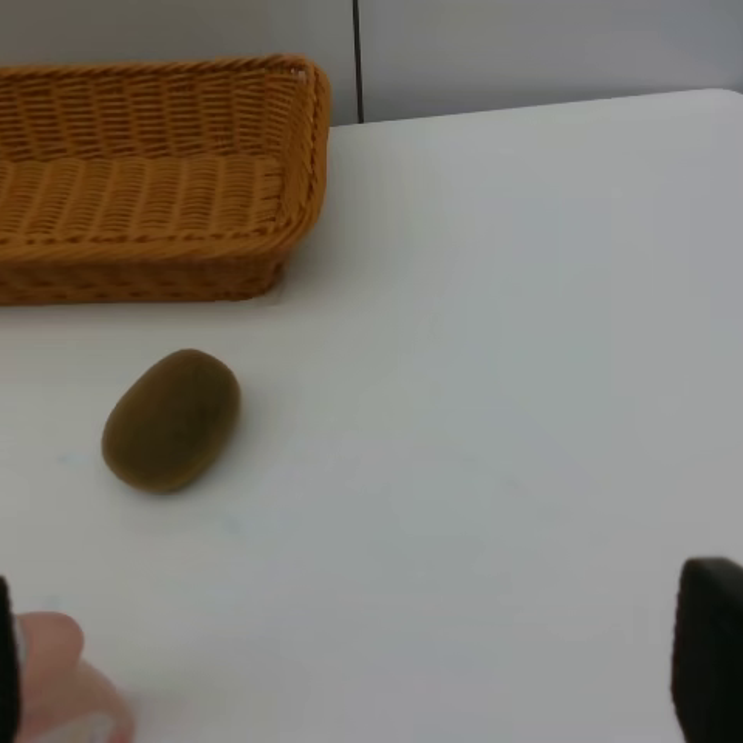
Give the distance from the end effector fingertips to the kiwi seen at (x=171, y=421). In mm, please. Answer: 343 millimeters
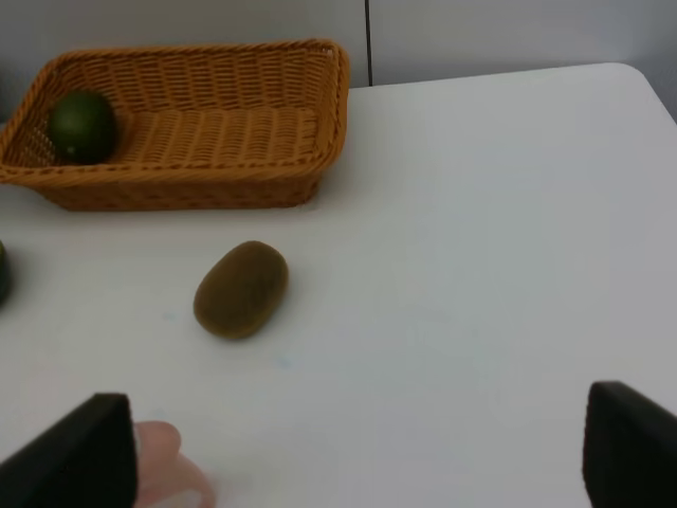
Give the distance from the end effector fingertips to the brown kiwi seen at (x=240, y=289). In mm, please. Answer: 343 millimeters
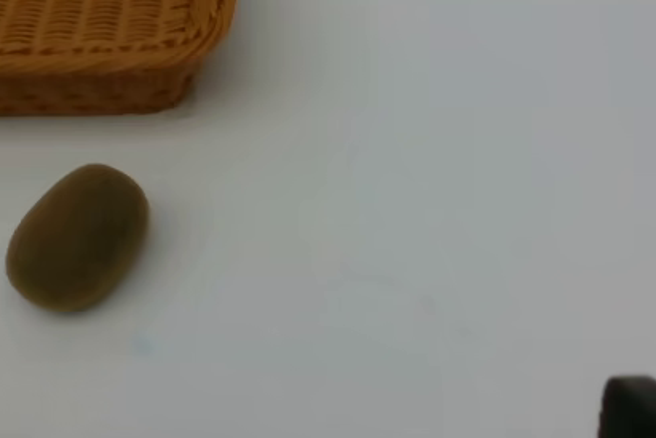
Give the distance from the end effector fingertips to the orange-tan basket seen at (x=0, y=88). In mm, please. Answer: 444 millimeters
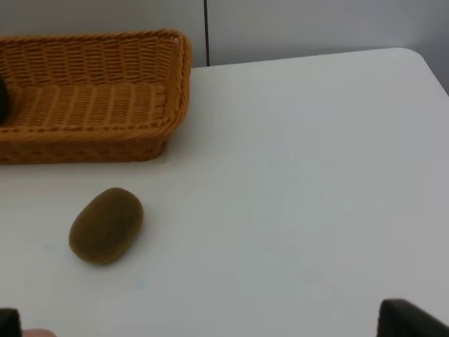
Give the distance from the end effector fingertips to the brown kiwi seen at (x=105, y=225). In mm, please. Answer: 343 millimeters
